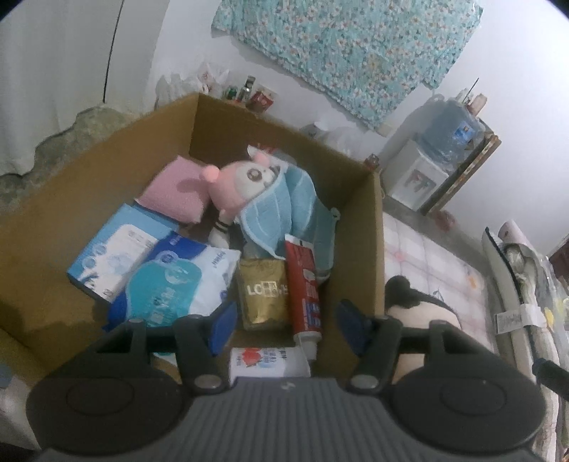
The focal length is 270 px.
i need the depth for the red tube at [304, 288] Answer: 10.8 inches
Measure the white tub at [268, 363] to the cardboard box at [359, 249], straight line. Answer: 6.0 inches
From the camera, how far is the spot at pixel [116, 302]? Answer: 7.3 inches
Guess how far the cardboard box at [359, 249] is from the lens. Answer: 10.9 inches
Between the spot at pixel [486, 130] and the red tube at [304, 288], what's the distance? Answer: 64.7 inches
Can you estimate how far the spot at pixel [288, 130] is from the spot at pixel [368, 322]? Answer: 12.1 inches
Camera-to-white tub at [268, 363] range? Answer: 7.6 inches
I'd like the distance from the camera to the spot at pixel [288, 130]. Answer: 13.5 inches
